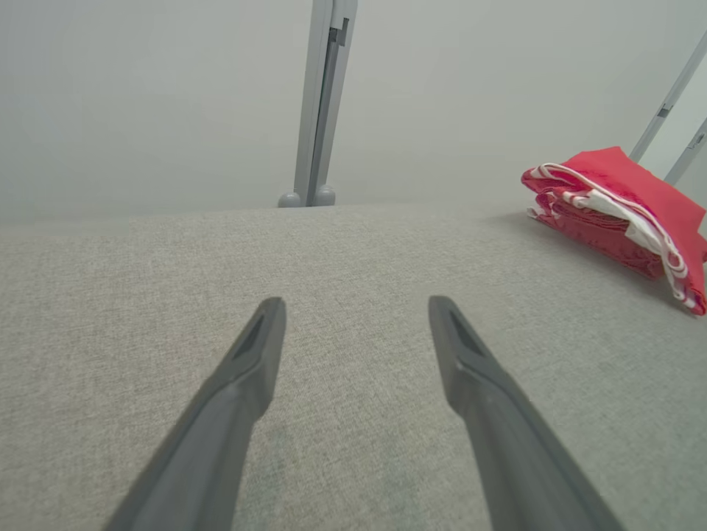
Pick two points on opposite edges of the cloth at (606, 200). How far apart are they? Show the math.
True size ≈ 18.0 cm
Endpoints: (545, 164), (706, 260)
Apparent size = sqrt((706 - 545)^2 + (260 - 164)^2) = 187 px
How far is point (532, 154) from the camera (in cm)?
84.7
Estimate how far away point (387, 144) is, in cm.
65.5
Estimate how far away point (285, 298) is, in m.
0.211
